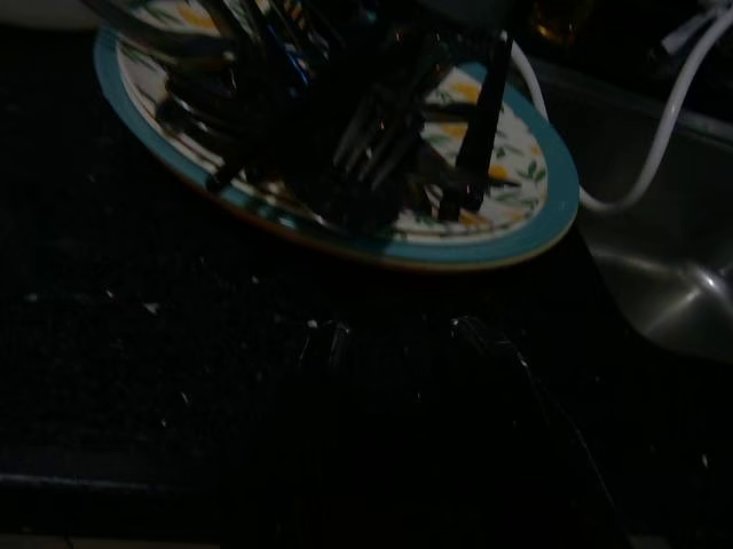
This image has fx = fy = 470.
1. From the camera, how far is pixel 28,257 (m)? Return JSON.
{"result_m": 0.134}
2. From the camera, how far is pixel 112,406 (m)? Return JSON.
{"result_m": 0.114}
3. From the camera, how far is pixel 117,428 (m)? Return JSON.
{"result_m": 0.111}
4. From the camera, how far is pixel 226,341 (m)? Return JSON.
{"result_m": 0.134}
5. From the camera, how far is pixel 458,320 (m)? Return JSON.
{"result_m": 0.107}
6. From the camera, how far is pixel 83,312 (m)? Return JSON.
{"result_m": 0.127}
